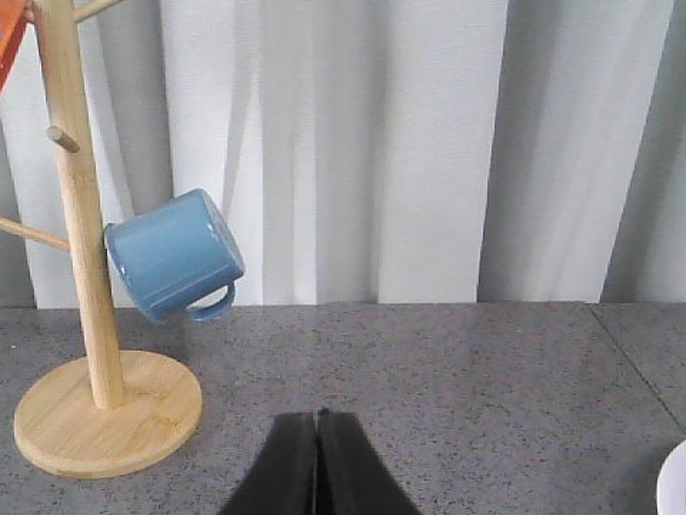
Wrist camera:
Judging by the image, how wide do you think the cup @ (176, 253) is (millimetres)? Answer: 75mm
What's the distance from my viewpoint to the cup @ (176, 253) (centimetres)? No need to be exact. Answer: 44cm
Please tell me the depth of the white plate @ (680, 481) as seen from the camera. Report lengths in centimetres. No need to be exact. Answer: 43cm
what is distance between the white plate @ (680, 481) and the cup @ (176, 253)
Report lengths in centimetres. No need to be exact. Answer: 34cm
